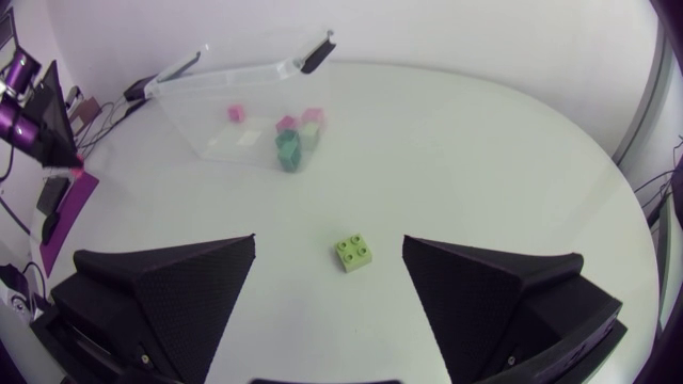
Q1. Can I get the width of the green brick at column 354, row 254?
A1. Approx. 3.1 centimeters

